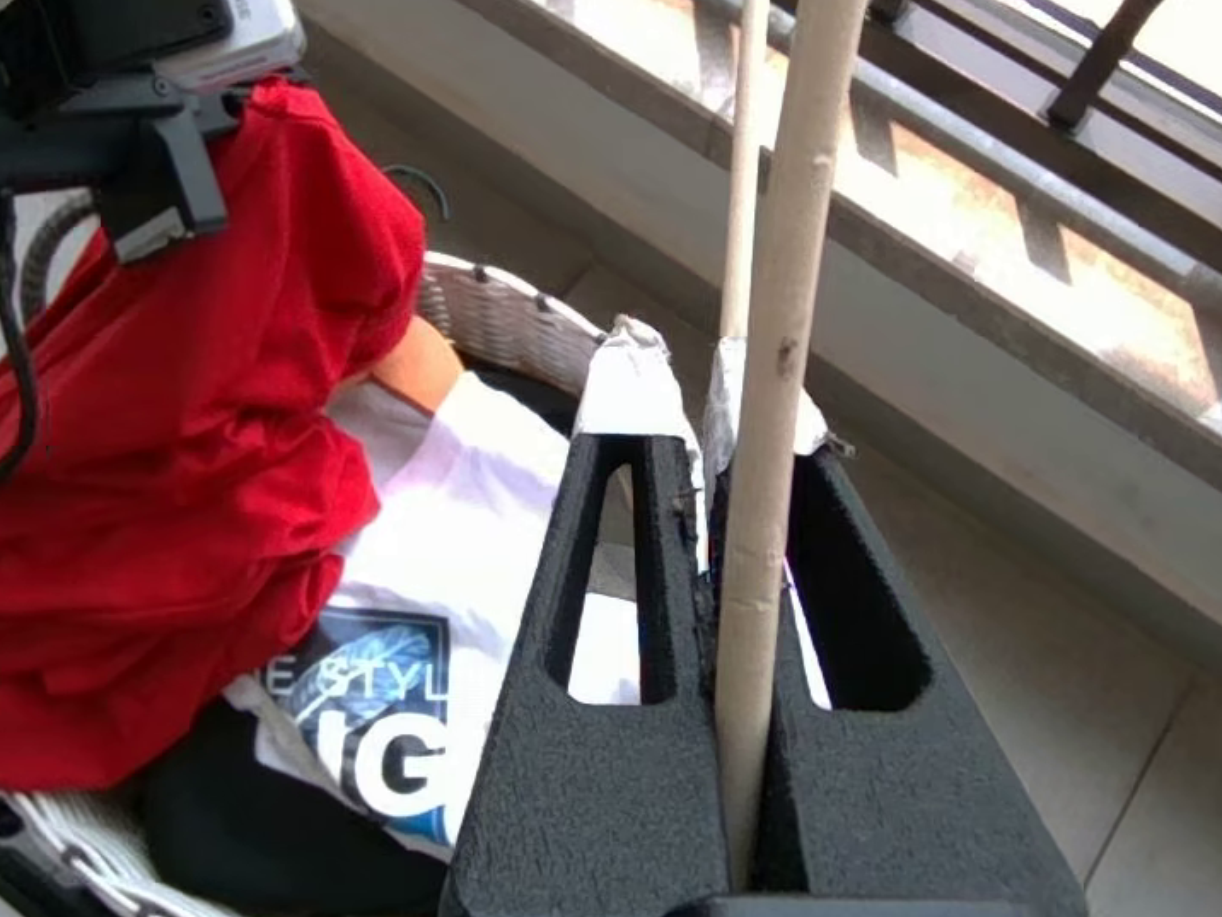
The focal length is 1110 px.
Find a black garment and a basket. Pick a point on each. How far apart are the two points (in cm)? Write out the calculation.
Black garment: pixel (261, 846), depth ≈ 49.9 cm
Basket: pixel (512, 330), depth ≈ 62.0 cm
Offset in the image plane ≈ 26.2 cm
Depth offset = 62.0 − 49.9 = 12.1 cm
Straight-line distance = √(offset in the image plane² + depth offset²) = √(26.2² + 12.1²) = 28.9 cm
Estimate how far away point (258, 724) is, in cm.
51.2
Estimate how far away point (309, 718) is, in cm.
48.5
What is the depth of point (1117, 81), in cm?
67.8
